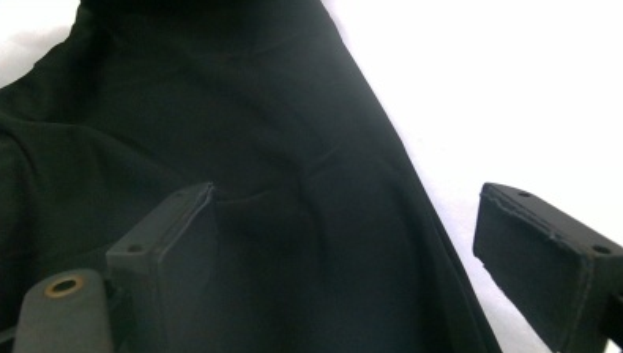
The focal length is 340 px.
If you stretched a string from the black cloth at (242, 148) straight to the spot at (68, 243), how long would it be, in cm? 9.1
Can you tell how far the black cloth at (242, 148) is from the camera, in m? 0.175
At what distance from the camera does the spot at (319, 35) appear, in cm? 21.5
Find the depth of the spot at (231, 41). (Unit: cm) 21.7
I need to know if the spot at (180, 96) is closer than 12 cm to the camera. No
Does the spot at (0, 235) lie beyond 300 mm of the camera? No
